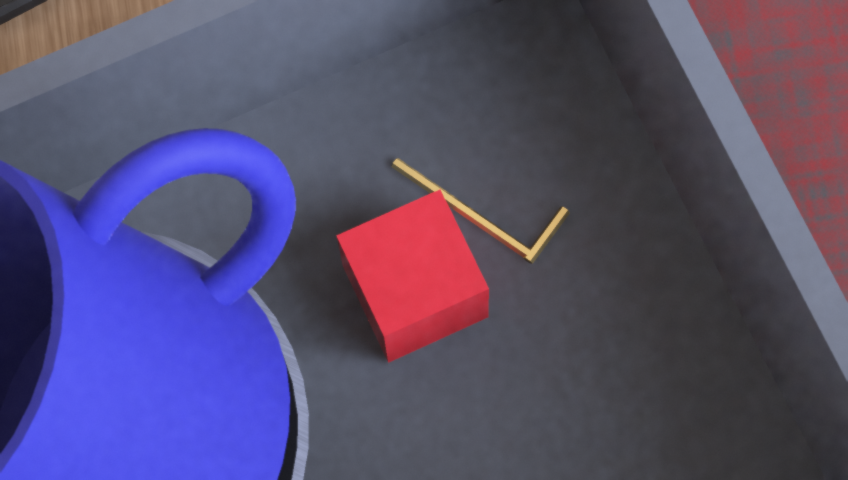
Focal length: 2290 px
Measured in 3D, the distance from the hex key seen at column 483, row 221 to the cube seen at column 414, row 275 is 1.6 inches.
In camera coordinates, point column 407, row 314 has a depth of 23.5 inches.
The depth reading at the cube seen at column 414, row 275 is 23.6 inches.
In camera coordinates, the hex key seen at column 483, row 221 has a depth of 24.9 inches.
